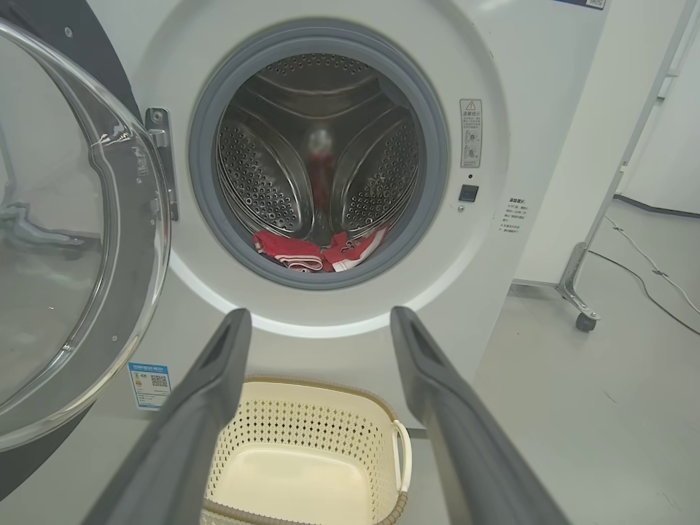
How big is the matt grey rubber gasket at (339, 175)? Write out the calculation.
Real size ≈ 33.3 cm
Endpoints: (225, 61), (412, 248)
Size in the image = √((412 - 225)² + (248 - 61)²) = 264 px
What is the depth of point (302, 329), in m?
0.56
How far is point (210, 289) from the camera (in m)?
0.54
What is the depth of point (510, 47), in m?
0.37
